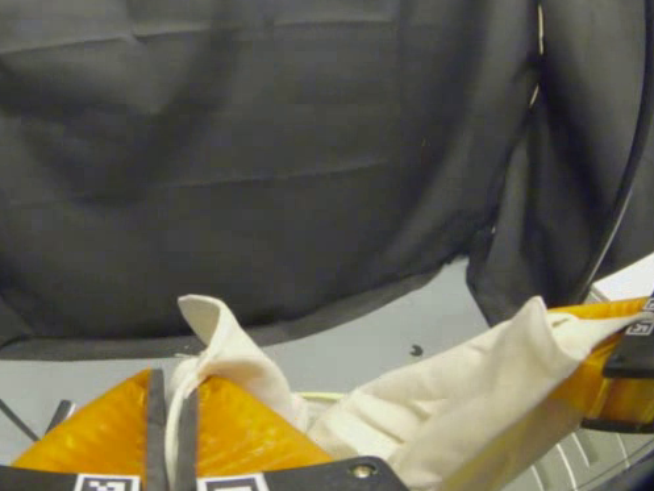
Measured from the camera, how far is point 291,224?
3.613ft

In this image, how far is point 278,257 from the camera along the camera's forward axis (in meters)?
1.158

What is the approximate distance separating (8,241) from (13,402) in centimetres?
57.5

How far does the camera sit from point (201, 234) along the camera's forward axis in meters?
1.016

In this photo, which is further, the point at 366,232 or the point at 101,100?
the point at 366,232

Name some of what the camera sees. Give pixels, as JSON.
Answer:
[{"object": "cream garment", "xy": [458, 412]}]

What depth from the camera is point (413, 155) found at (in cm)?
114.0

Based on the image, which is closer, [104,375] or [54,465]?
[54,465]

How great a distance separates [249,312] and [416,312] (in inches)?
21.60

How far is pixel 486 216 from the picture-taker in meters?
1.444

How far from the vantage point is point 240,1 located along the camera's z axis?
0.701 metres

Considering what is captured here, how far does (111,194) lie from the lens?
0.849 metres

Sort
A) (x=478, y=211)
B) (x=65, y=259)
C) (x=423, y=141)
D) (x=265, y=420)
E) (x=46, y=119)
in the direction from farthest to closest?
1. (x=478, y=211)
2. (x=423, y=141)
3. (x=65, y=259)
4. (x=46, y=119)
5. (x=265, y=420)

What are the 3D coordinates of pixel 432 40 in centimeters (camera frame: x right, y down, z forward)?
(31.1, -54.8, 94.0)

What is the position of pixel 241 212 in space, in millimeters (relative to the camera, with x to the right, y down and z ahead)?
(-210, -91, 1017)

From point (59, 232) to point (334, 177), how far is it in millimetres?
704

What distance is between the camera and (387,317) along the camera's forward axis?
1.363 m

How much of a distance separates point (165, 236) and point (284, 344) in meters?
0.534
